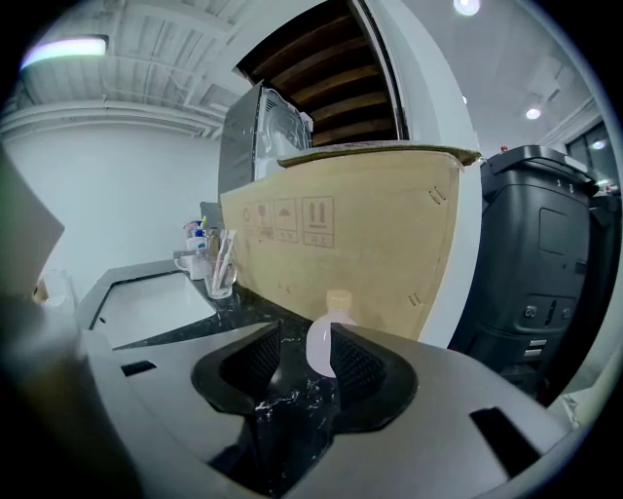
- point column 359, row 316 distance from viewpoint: 21 cm
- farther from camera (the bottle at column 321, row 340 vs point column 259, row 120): point column 259, row 120
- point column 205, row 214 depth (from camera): 191 cm
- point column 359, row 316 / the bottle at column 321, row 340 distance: 7 cm
